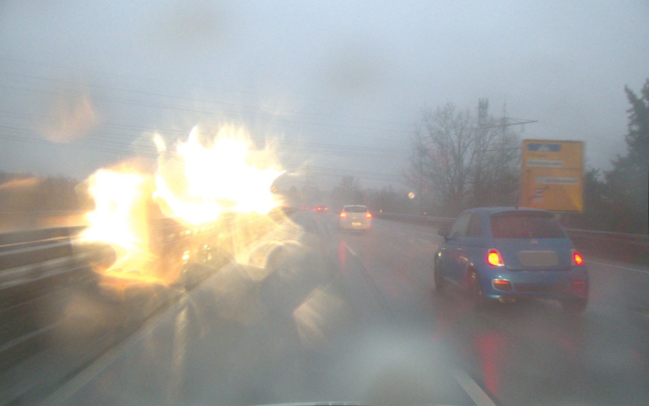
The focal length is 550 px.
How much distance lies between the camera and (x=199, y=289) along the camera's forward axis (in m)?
9.63

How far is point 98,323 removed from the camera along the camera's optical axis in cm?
715

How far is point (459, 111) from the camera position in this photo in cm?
2676

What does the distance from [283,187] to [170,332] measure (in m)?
46.9

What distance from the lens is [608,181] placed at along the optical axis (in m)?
25.6

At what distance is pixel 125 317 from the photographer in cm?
732

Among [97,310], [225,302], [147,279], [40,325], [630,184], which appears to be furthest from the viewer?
[630,184]

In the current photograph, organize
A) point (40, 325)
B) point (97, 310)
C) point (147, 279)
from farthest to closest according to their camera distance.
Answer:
point (147, 279), point (97, 310), point (40, 325)

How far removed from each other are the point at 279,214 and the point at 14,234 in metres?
45.7

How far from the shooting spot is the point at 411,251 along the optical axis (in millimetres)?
54060

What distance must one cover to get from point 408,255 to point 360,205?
27.7m

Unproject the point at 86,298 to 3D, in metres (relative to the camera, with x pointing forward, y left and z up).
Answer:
(7.88, 3.52, -1.36)

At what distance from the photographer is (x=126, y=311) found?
25.0 feet

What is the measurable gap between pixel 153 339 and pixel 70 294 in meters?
1.04

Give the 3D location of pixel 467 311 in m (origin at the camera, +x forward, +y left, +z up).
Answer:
(6.71, -1.70, -1.31)

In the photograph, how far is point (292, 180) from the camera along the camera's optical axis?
176ft

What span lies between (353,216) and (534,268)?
20571 millimetres

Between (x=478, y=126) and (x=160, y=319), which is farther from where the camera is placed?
(x=478, y=126)

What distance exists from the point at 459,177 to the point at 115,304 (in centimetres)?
2154

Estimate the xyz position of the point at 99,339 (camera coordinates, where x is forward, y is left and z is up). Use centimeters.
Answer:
(623, 262, -152)

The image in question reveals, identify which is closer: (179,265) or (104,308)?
(104,308)

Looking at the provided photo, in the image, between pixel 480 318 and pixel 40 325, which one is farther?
pixel 480 318

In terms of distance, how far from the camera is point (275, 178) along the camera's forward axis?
175 feet
